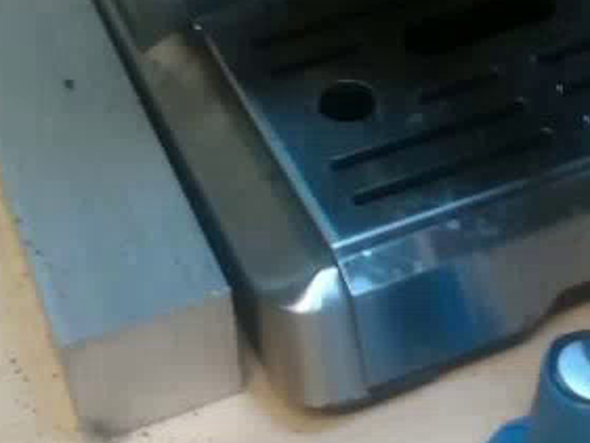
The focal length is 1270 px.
Can you tell how far the point at <486, 154> is from the camera? Roughly is fine.
Answer: 38 cm
How far is the grey metal bar at <38, 76> from me, looking through this camera? Roughly is fine.
Answer: 42 cm
does the point at <465, 282> sit closer to the lens than the point at <580, 345> does
Answer: no
